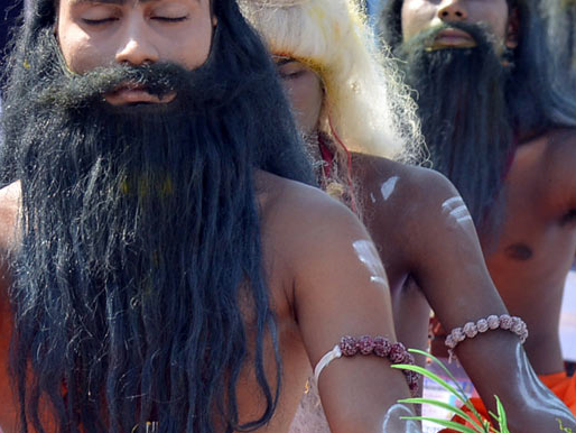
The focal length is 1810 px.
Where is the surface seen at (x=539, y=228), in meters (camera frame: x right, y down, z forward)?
(0.58, 0.03, 4.14)

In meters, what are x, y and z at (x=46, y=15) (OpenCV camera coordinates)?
(-0.37, -0.31, 2.83)

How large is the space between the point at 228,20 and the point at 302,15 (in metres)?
0.58

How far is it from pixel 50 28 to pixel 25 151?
0.71 feet

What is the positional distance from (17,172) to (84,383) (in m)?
0.38

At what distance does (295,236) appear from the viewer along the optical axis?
2.64m

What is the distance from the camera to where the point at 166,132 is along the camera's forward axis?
265 cm

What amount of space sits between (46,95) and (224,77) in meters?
0.26

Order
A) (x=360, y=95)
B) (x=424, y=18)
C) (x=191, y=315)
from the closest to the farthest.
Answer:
1. (x=191, y=315)
2. (x=360, y=95)
3. (x=424, y=18)

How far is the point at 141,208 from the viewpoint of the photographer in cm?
261

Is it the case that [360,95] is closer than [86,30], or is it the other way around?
[86,30]

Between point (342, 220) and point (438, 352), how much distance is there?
1278 mm

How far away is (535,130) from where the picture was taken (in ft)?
13.7

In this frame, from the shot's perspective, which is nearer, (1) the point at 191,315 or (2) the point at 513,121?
(1) the point at 191,315

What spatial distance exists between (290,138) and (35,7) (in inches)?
17.3

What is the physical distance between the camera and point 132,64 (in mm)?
2669

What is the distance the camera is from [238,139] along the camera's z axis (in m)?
2.70

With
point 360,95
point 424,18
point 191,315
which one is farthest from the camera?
point 424,18

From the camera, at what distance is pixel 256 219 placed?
104 inches

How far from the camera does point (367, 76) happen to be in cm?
348

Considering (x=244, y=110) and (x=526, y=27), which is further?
(x=526, y=27)

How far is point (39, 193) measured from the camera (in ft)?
8.73

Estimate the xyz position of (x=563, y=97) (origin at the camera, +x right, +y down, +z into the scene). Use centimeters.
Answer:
(65, -28, 429)
